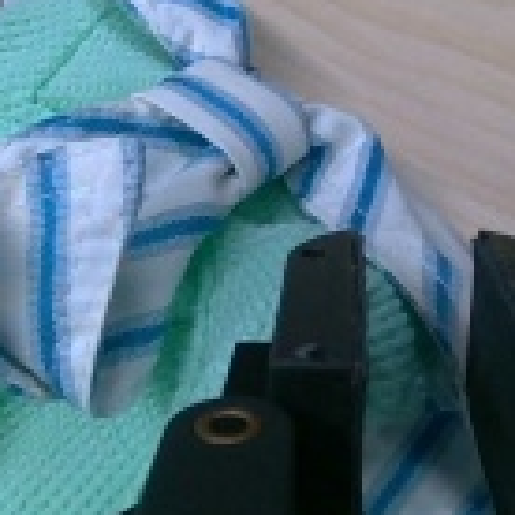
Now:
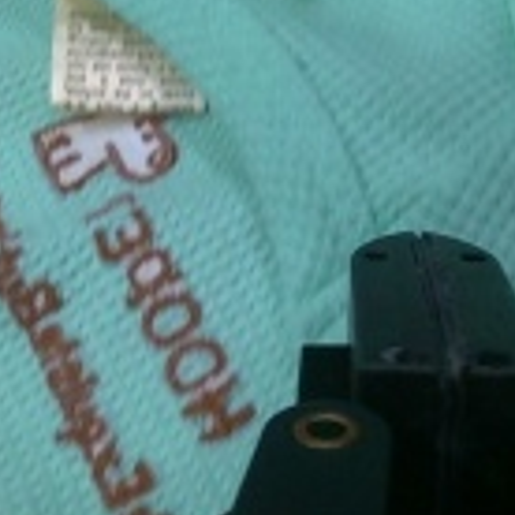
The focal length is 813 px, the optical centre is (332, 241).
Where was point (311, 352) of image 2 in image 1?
on the gripper
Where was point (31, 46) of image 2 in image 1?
out of view
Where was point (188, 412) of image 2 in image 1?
out of view
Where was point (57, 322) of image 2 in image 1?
out of view
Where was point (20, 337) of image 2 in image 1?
out of view
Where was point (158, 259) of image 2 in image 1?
out of view
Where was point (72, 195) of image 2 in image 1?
out of view
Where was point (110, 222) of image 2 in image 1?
out of view
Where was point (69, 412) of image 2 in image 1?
out of view
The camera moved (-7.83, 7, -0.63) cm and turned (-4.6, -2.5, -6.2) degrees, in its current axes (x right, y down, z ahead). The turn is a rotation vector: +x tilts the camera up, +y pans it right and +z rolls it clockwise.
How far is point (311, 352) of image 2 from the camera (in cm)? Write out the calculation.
Same point in image 1: it moves with the camera, so can't triangulate
Estimated depth ~ 8.5 cm
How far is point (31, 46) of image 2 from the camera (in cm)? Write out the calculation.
Same point in image 1: out of view, so can't triangulate
Estimated depth ~ 13.3 cm
